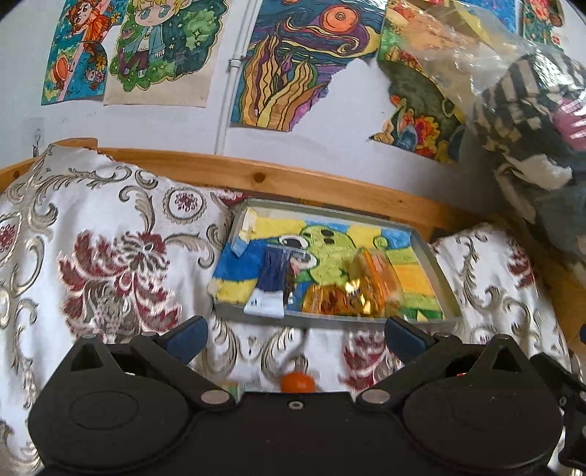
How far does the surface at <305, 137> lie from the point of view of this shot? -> 526 millimetres
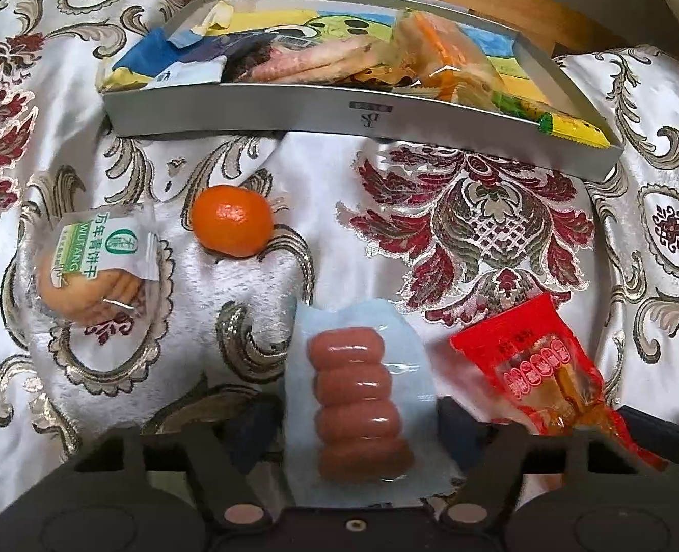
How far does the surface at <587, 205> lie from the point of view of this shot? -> 217 millimetres
